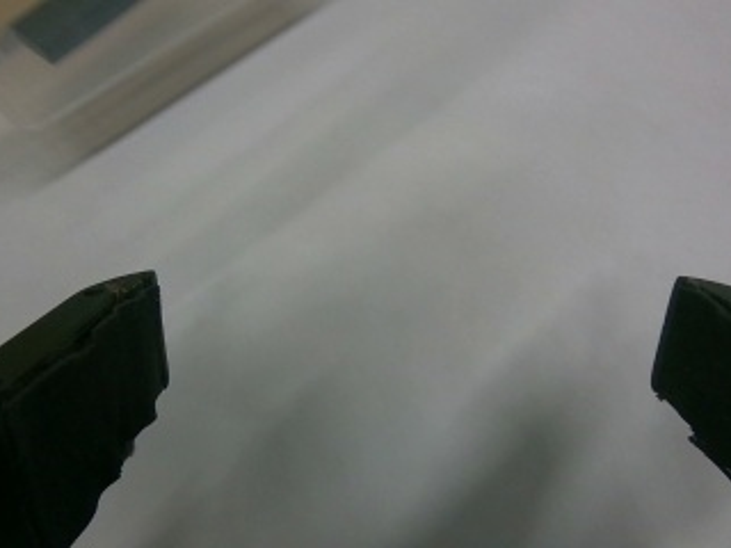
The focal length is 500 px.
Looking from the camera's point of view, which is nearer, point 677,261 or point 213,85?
point 677,261

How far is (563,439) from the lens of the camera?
118mm

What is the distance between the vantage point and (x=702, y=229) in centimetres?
13.8

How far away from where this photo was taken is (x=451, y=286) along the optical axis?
0.135m

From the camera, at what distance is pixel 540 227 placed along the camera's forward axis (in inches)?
5.56

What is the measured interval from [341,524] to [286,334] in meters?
0.048

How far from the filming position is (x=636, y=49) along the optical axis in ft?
0.548

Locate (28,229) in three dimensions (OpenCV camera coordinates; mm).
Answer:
(-103, -14, 149)

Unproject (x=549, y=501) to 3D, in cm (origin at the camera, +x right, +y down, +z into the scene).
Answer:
(4.2, 5.2, 11.2)

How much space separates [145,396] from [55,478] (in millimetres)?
19

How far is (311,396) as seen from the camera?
12.5 centimetres

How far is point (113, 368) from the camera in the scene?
0.073m

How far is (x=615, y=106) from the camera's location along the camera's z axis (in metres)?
0.158

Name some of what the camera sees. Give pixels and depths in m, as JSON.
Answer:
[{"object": "drawer", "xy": [87, 46], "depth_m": 0.181}]

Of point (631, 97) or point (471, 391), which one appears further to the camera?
point (631, 97)

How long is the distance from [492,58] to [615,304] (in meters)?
0.093
